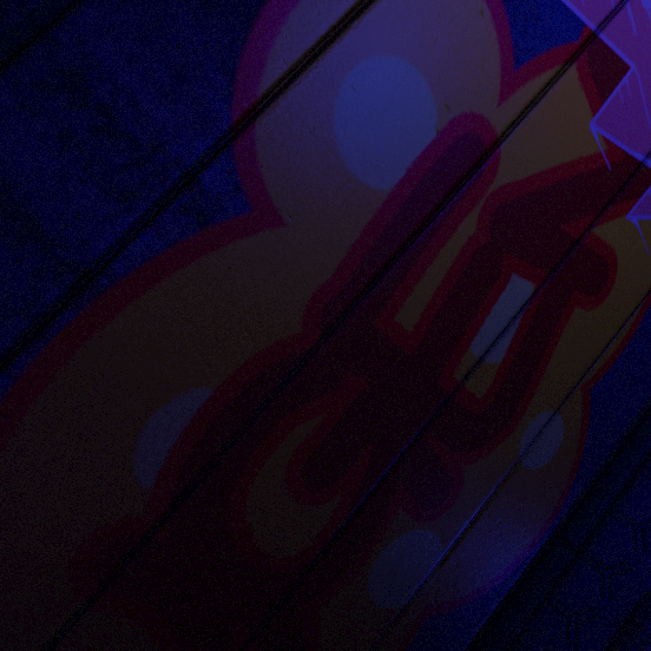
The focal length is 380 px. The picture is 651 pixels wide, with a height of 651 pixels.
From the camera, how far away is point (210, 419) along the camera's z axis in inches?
63.9

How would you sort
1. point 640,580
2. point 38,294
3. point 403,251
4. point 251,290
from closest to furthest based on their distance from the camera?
point 38,294 < point 251,290 < point 403,251 < point 640,580

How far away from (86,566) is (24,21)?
1.93 meters

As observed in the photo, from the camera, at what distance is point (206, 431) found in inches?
64.0

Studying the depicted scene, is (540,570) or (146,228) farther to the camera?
(540,570)

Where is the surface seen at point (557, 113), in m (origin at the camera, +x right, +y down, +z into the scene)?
(1.25, -1.14, 2.12)

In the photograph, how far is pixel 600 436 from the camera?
2982 millimetres

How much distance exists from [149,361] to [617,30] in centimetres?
299

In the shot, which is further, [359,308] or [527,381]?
[527,381]

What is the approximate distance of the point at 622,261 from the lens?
2.63 meters

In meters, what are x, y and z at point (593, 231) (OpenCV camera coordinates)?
(1.68, -0.58, 2.45)

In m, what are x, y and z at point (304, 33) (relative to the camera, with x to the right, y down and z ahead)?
(-0.08, -1.13, 1.49)

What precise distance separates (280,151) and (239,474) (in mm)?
1429

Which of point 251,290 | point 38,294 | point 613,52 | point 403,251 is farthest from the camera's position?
point 613,52

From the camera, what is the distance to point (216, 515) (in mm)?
1725

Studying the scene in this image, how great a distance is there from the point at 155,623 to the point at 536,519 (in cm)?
263

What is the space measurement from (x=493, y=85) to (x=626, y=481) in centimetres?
303

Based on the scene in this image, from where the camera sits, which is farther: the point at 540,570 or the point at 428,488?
the point at 540,570

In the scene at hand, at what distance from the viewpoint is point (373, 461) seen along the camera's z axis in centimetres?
206

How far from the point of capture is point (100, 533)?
1516 mm

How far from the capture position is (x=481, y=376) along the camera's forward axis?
2.29m

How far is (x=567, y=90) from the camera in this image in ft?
6.94

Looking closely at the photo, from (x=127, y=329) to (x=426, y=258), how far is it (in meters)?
1.41
